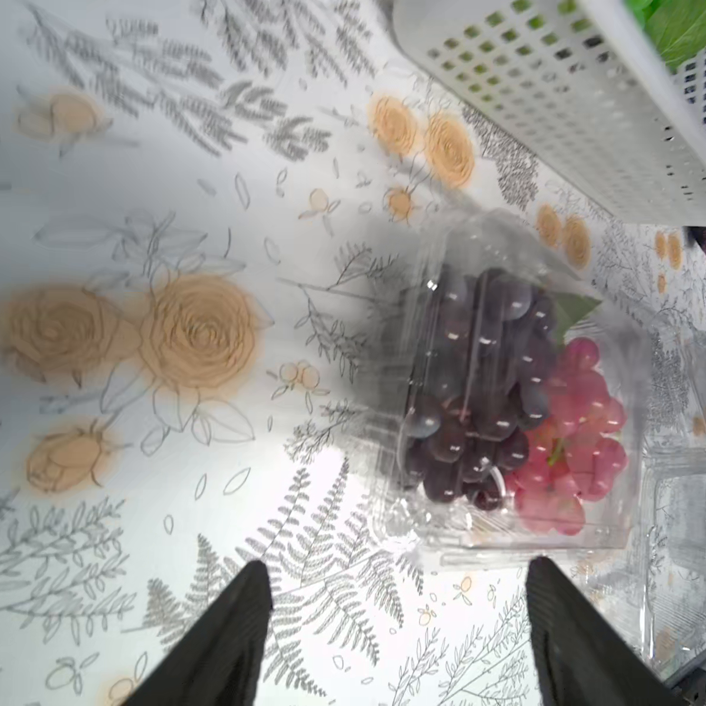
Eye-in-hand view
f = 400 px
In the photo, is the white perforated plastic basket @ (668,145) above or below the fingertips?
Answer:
Above
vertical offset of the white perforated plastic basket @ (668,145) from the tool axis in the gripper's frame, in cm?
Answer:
Up: 8.4 cm
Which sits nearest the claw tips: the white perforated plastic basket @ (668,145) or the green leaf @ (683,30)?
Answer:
The white perforated plastic basket
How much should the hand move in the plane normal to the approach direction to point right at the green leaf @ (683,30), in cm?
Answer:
Right: 23.0 cm, then up: 15.8 cm
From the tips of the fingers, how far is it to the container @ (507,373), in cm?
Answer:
9.1 cm
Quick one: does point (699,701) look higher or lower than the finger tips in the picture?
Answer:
Lower
